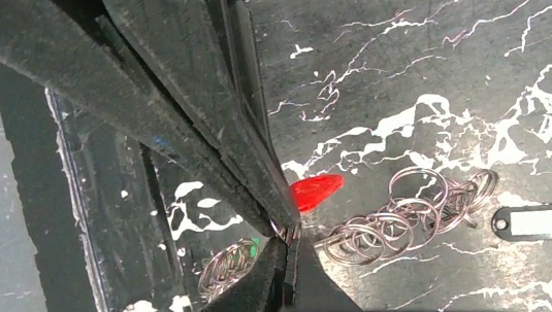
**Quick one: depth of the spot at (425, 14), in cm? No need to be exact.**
29 centimeters

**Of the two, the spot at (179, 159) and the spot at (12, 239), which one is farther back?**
the spot at (12, 239)

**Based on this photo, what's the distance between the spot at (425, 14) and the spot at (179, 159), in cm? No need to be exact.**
23 centimeters

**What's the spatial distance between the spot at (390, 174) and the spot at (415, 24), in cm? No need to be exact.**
10 centimeters

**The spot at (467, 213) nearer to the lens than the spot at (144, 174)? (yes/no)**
yes

